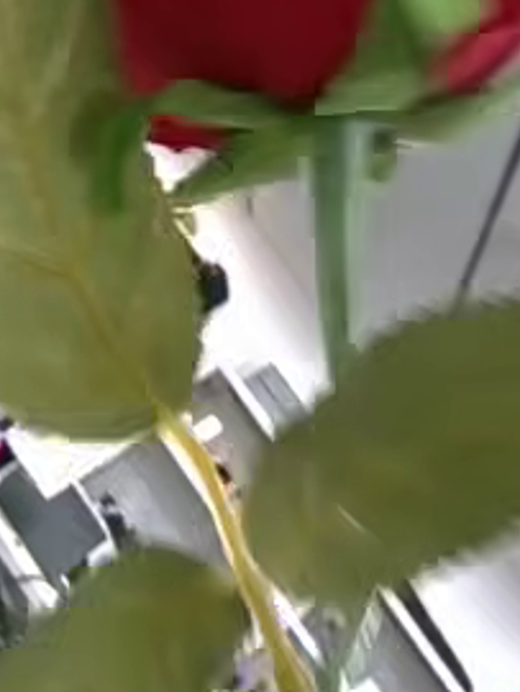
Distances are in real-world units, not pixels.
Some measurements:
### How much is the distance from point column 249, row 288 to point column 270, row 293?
0.13 meters

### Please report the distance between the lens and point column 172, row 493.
6.06 meters

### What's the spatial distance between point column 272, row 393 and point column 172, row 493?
0.86 meters

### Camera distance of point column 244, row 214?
6.77 meters

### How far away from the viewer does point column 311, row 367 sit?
6.32 meters

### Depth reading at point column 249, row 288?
6.51 meters

